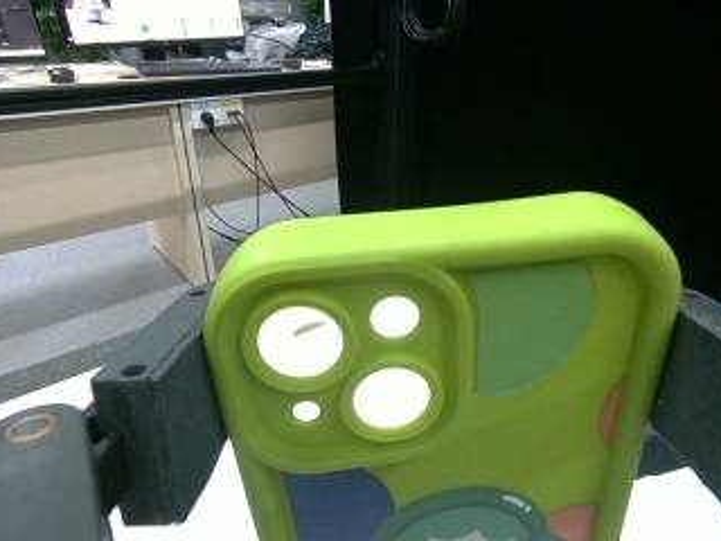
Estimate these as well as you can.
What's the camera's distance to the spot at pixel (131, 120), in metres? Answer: 1.472 metres
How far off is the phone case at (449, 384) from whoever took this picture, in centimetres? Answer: 8.2 centimetres
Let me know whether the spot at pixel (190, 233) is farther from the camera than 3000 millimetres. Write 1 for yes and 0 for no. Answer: 0
